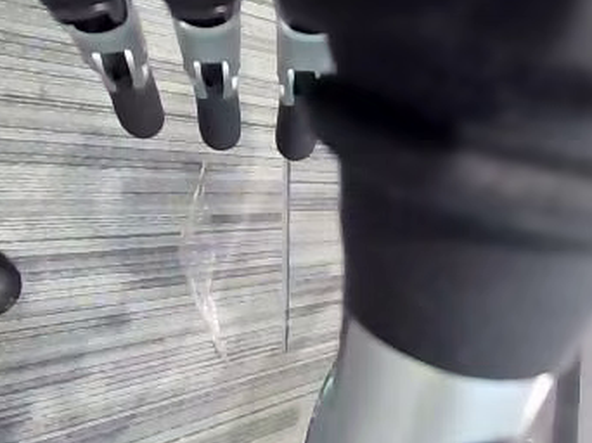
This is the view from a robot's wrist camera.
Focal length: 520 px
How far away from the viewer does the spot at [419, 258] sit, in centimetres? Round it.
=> 6 centimeters.
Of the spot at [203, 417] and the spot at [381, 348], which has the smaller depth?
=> The spot at [381, 348].
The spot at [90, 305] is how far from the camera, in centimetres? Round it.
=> 51 centimeters.
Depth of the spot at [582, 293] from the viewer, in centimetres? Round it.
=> 6 centimeters.
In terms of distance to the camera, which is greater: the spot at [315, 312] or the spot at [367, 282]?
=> The spot at [315, 312].
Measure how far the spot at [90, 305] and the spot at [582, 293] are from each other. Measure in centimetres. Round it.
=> 51 centimeters.
